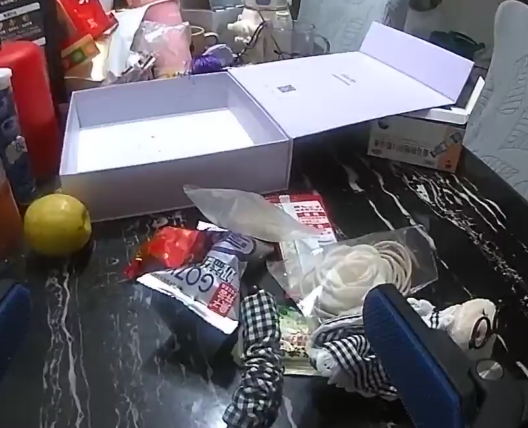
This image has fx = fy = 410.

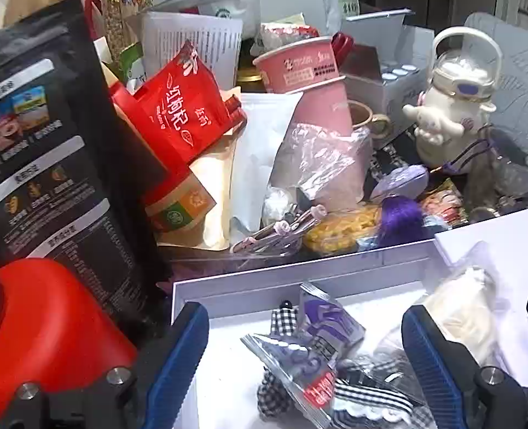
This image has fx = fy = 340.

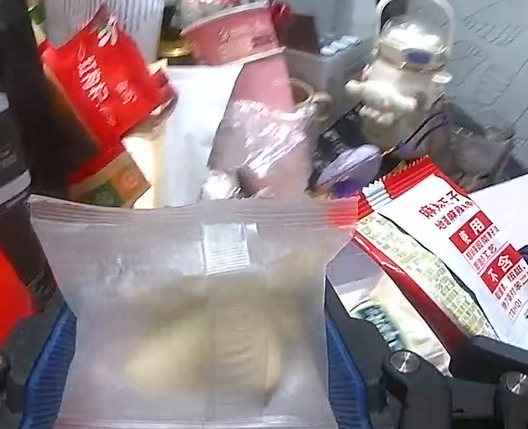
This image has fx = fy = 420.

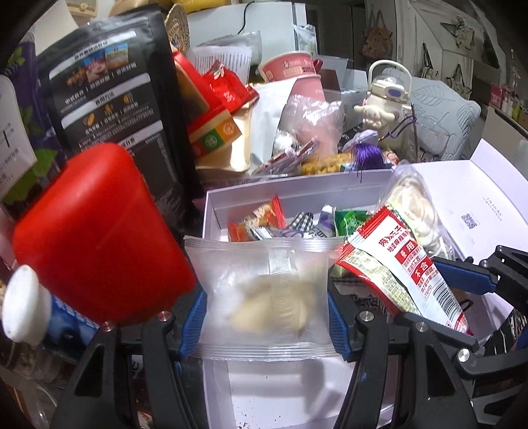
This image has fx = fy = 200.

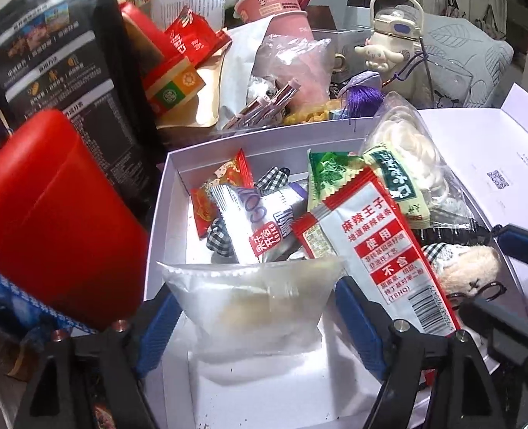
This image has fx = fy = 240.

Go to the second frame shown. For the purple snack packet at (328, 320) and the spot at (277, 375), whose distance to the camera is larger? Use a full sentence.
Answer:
Comparing how far the purple snack packet at (328, 320) and the spot at (277, 375) are from the camera, the farther is the purple snack packet at (328, 320).
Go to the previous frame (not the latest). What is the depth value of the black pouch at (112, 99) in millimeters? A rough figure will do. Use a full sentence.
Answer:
The estimated depth of the black pouch at (112, 99) from the camera is 109 mm.
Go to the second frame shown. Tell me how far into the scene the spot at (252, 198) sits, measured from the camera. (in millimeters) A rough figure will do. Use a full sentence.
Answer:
The estimated depth of the spot at (252, 198) from the camera is 292 mm.
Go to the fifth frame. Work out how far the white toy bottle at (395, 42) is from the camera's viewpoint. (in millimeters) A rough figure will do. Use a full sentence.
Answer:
Along the camera's viewing axis, the white toy bottle at (395, 42) is 248 mm out.
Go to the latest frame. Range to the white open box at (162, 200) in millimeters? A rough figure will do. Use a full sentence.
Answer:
The scene depth at the white open box at (162, 200) is 161 mm.
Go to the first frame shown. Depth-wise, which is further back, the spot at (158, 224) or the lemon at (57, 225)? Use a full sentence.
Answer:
Between the spot at (158, 224) and the lemon at (57, 225), the more distant from the lens is the spot at (158, 224).
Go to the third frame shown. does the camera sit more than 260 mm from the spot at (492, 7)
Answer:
yes
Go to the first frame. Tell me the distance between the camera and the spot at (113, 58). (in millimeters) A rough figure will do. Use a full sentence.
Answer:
The image puts the spot at (113, 58) at a depth of 540 mm.
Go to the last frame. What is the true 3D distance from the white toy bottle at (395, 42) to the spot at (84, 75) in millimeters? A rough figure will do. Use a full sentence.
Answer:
The distance from the white toy bottle at (395, 42) to the spot at (84, 75) is 396 mm.
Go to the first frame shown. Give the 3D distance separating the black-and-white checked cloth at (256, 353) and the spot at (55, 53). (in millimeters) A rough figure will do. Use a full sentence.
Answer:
The black-and-white checked cloth at (256, 353) and the spot at (55, 53) are 467 mm apart.
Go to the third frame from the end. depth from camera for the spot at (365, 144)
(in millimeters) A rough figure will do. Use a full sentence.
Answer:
From the look of it, the spot at (365, 144) is 515 mm from the camera.
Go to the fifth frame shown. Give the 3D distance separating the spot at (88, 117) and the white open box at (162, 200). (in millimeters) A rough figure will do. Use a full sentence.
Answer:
A string stretched from the spot at (88, 117) to the white open box at (162, 200) would measure 96 mm.
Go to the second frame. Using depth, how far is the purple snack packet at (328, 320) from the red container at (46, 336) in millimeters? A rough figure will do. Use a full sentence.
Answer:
In the real scene, the purple snack packet at (328, 320) and the red container at (46, 336) are separated by 167 mm, point to point.
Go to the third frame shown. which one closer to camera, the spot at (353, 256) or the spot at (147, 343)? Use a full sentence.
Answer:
Of the two, the spot at (353, 256) and the spot at (147, 343), the one nearest the camera is the spot at (147, 343).
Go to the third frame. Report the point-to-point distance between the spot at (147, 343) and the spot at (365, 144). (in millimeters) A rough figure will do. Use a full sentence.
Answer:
The direct distance between the spot at (147, 343) and the spot at (365, 144) works out to 467 mm.
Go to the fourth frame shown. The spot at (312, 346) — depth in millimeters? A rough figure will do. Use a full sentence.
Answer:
Relative to the camera, the spot at (312, 346) sits at a depth of 90 mm.
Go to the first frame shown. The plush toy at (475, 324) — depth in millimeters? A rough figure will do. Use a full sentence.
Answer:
The range from the camera to the plush toy at (475, 324) is 213 mm.
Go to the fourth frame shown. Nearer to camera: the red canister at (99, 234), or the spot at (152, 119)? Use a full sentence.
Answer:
For the red canister at (99, 234) versus the spot at (152, 119), closer to the camera is the red canister at (99, 234).
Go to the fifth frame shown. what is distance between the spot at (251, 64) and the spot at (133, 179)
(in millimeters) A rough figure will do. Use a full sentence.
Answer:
Going straight from the spot at (251, 64) to the spot at (133, 179) covers 163 mm.
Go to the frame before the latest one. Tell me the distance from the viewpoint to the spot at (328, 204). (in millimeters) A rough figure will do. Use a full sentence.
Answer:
The distance from the camera to the spot at (328, 204) is 226 mm.
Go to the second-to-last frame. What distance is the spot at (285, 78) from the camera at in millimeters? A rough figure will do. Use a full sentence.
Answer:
The spot at (285, 78) is at a depth of 239 mm.
